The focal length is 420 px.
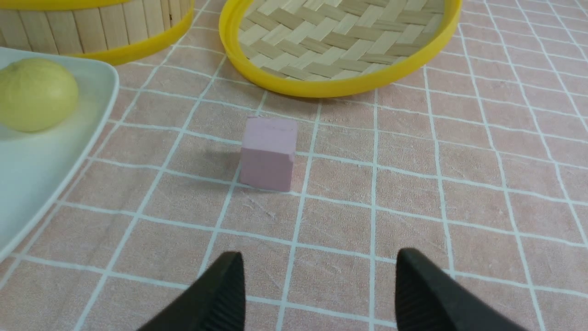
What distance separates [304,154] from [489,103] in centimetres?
19.2

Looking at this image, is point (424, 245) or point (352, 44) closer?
point (424, 245)

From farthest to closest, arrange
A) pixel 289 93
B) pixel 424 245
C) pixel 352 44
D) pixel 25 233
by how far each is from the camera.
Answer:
pixel 352 44, pixel 289 93, pixel 424 245, pixel 25 233

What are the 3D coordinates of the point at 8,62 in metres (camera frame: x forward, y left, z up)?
(0.329, 0.232, 0.087)

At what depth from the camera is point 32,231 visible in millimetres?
242

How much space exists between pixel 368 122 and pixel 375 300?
16.0 cm

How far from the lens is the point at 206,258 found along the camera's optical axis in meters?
0.24

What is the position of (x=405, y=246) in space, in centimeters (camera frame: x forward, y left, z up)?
(26.1, -6.4, -4.6)

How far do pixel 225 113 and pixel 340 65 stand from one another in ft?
0.36

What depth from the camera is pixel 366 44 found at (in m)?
0.38

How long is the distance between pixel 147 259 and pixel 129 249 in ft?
0.04

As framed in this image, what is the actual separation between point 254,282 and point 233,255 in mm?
128

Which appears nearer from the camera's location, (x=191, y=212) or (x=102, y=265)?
(x=102, y=265)

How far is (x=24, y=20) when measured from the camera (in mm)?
319

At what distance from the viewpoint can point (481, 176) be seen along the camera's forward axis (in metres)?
0.31

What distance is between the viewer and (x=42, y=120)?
10.95 inches

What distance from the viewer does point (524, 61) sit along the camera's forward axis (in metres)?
0.45

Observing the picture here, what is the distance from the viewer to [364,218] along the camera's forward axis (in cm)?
27.3

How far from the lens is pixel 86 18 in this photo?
1.083ft

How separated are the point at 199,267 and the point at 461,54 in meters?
0.36

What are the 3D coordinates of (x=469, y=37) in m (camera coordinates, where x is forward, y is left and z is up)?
(0.474, -0.188, 0.154)

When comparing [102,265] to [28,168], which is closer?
[102,265]

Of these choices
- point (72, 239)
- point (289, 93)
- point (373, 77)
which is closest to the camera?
point (72, 239)
